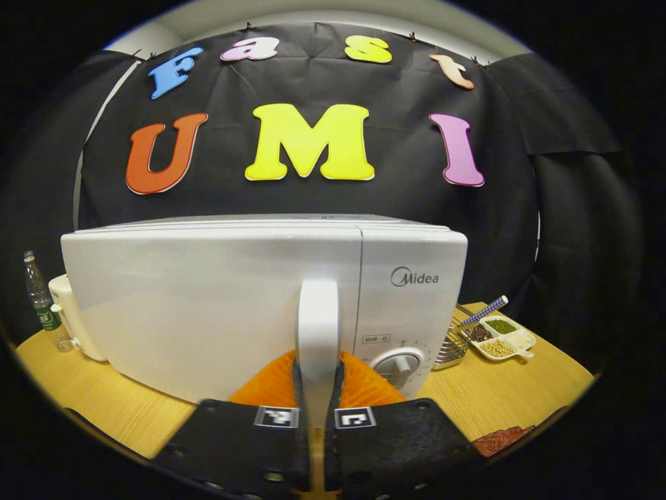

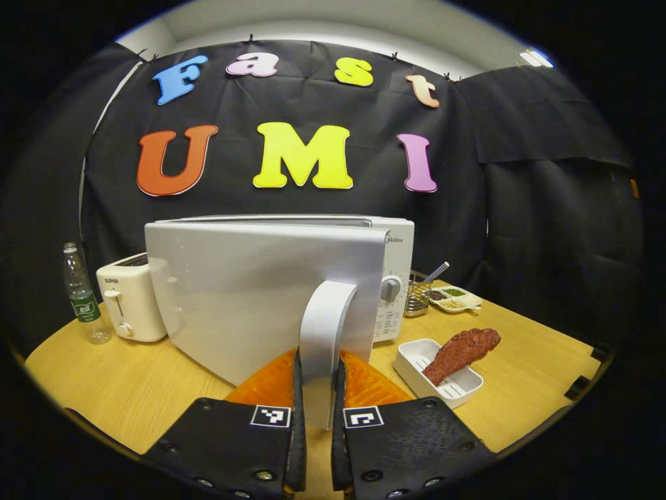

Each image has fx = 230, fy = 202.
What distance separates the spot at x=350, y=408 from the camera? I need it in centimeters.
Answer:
Roughly 6.6 cm.
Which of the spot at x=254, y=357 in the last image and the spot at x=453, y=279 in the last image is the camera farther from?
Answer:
Probably the spot at x=453, y=279 in the last image.
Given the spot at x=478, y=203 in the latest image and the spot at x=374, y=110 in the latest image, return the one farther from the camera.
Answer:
I'd go with the spot at x=478, y=203 in the latest image.
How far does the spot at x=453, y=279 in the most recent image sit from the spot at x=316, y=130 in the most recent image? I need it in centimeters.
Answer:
Around 92.3 cm, point to point.
